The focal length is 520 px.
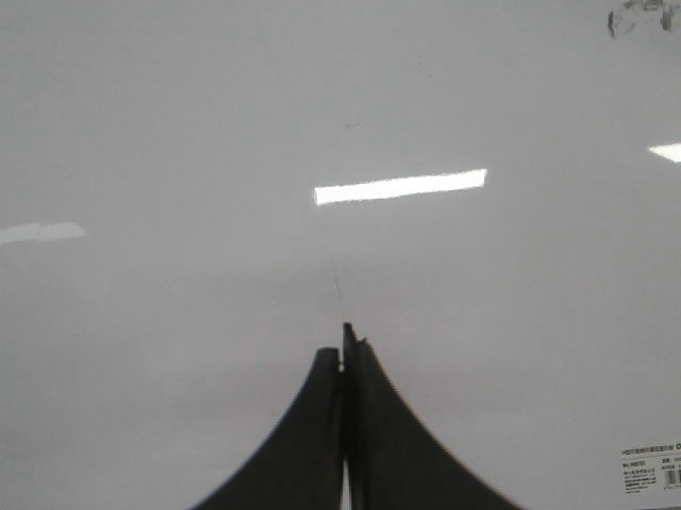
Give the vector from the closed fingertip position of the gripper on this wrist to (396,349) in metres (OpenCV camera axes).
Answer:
(0.027, 0.024, 0.160)

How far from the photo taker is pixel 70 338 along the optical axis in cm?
29.3

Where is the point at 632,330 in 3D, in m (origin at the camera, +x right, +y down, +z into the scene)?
(0.153, 0.046, 0.280)

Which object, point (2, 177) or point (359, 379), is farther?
point (2, 177)

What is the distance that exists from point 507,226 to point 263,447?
0.235 metres

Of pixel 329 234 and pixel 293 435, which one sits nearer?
pixel 293 435

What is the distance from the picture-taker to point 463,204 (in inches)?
11.32

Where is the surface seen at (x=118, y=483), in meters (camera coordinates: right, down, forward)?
(-0.121, 0.129, 0.282)

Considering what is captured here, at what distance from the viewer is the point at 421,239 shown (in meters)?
0.286

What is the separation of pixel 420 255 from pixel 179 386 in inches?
5.85

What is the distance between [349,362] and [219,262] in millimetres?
198

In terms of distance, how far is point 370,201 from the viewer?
0.950ft

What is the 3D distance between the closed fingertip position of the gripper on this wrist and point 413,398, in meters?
0.168

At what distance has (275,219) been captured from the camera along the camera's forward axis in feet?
0.953

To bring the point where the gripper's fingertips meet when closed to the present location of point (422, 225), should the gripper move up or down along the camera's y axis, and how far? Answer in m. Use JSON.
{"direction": "up", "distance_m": 0.042}

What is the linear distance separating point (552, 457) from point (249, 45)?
28.2 cm

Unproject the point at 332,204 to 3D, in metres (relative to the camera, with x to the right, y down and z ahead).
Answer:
(-0.007, -0.022, 0.290)

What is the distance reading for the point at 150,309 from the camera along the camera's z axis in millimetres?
290

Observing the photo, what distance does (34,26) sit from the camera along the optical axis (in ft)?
1.010

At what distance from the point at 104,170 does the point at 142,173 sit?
0.021m

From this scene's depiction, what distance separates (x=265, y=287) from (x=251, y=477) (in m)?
0.220

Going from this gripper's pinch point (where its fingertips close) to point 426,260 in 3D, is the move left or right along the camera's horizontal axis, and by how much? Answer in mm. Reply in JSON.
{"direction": "right", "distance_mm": 44}

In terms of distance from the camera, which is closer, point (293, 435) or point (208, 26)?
point (293, 435)

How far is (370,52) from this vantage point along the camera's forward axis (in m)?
0.299

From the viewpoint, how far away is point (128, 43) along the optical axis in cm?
30.5
